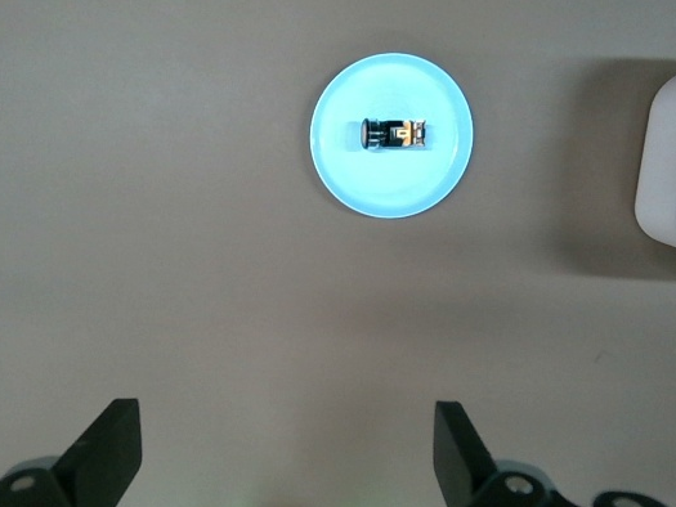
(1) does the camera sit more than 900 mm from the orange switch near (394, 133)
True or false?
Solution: False.
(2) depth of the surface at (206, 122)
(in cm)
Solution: About 57.8 cm.
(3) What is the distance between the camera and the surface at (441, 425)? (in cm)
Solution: About 14.5 cm.
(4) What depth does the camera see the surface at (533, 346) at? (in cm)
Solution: About 64.4 cm.
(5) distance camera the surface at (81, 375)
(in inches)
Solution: About 25.1 in.
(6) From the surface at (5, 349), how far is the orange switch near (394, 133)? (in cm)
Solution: About 56.1 cm.
